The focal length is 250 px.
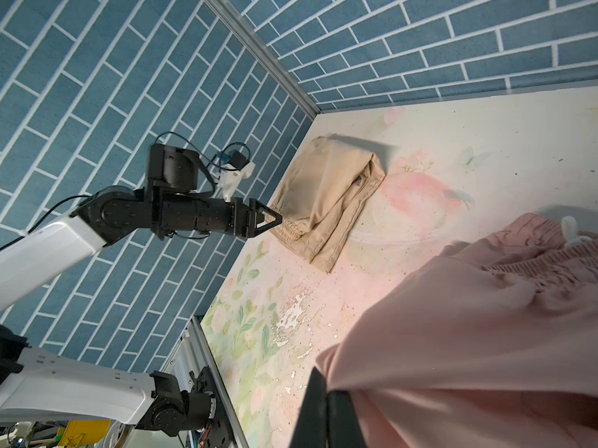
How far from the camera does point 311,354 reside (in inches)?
17.33

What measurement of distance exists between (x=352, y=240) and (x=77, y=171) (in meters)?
0.612

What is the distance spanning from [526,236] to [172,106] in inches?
29.57

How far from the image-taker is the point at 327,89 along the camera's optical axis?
0.718m

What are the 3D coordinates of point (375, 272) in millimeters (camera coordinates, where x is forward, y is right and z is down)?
(418, 131, 78)

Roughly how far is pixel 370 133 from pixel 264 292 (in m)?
0.434

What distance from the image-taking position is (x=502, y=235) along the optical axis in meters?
0.296

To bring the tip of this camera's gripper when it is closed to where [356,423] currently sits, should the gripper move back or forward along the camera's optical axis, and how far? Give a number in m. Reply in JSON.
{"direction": "back", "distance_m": 0.026}

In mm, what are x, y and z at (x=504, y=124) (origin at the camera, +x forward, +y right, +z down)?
(364, 317, -144)

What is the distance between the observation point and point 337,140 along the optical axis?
1.911ft

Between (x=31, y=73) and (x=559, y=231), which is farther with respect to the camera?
(x=31, y=73)

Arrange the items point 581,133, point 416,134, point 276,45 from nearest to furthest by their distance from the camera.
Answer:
point 581,133 < point 416,134 < point 276,45

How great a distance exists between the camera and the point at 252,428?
46.7cm

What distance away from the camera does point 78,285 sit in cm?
65.0

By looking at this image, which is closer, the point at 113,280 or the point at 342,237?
the point at 342,237

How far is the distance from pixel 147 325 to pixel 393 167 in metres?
0.769

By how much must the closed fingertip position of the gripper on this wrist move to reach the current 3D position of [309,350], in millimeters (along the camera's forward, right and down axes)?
(357, 13, 160)

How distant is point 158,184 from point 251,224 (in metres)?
0.145

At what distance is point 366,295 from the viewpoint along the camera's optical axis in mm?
412

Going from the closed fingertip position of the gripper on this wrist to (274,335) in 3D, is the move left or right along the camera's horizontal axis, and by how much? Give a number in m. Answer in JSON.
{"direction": "left", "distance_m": 0.057}

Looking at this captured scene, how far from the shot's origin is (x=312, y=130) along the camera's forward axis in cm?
78.7

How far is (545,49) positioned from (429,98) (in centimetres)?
20.6

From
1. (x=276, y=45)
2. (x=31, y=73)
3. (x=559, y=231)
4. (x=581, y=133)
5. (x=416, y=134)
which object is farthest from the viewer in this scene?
(x=276, y=45)

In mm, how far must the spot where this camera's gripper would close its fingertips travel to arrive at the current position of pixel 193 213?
361

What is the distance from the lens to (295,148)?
2.851ft

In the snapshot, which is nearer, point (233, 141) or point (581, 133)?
point (581, 133)

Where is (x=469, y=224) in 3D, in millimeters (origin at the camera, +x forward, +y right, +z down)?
(340, 245, 0)
